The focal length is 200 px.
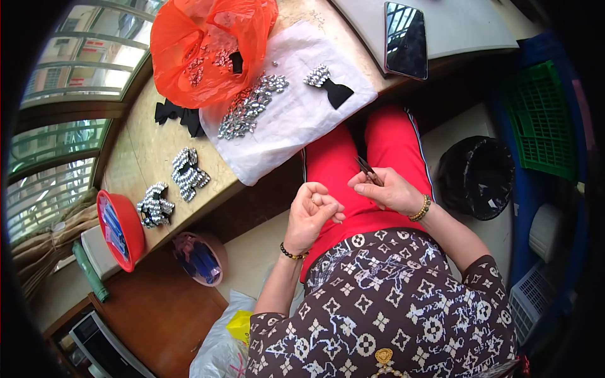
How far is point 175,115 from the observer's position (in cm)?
37.9

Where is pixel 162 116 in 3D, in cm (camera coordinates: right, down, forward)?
(-37.6, -20.8, 38.5)

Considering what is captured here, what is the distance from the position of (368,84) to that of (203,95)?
11.89 inches

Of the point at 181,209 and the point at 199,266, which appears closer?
the point at 181,209

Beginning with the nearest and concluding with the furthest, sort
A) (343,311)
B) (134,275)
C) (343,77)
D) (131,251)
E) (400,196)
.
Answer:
(343,311) < (400,196) < (343,77) < (131,251) < (134,275)

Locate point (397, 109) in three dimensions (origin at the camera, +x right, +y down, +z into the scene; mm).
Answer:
(212, -191, 371)

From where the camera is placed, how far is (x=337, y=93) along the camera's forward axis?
302mm

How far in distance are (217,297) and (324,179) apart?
1221mm

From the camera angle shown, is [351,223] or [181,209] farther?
[181,209]

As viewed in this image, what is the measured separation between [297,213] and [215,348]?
0.90 meters

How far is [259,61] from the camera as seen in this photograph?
289mm

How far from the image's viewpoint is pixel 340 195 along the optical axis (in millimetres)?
421

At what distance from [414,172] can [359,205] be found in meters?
0.14

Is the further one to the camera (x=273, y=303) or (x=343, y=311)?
(x=273, y=303)

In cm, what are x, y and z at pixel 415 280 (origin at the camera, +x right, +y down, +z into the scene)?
(13.5, 10.3, 19.0)

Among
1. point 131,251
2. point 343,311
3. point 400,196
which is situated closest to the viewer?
point 343,311

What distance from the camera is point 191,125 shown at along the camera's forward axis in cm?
36.7

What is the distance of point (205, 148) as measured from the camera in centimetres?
39.4

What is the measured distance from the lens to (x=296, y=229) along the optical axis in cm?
30.1

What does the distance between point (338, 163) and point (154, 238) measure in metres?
0.66

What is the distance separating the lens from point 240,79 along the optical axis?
0.993 feet

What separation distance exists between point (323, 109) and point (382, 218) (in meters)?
0.23

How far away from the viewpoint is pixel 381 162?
15.50 inches
